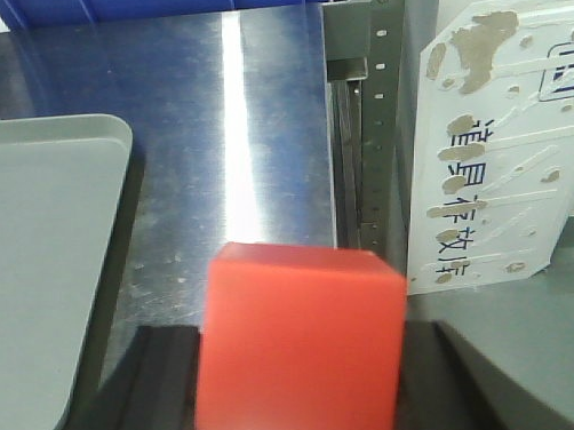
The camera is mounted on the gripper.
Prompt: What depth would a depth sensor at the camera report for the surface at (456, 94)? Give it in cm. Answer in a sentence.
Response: I'd estimate 80.3 centimetres.

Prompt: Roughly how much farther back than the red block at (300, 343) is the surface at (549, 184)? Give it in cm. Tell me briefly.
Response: Looks like 87.1 centimetres.

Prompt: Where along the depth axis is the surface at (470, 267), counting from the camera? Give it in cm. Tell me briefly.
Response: 111.2 centimetres.

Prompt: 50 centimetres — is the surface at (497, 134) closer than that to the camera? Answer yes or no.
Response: no

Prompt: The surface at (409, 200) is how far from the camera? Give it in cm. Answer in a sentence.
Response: I'd estimate 97.0 centimetres.

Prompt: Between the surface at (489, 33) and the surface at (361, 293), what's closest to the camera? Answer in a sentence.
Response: The surface at (361, 293) is nearer the lens.

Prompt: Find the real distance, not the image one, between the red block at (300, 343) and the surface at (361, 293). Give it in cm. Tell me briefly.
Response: Around 1.3 centimetres.

